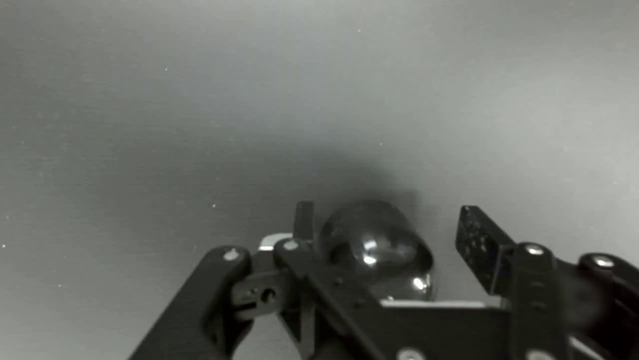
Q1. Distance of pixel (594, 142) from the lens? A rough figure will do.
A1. 7 inches

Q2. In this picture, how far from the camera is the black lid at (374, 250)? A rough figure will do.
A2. 6 inches

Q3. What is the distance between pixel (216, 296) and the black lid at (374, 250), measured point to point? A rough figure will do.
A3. 3 inches

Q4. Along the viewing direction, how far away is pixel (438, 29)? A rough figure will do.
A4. 7 inches

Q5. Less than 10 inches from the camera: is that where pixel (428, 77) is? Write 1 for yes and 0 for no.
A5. 1

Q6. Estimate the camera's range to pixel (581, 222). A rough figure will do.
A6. 8 inches

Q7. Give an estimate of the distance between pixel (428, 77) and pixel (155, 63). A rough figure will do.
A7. 5 inches

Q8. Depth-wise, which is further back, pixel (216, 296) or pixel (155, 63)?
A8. Pixel (155, 63)

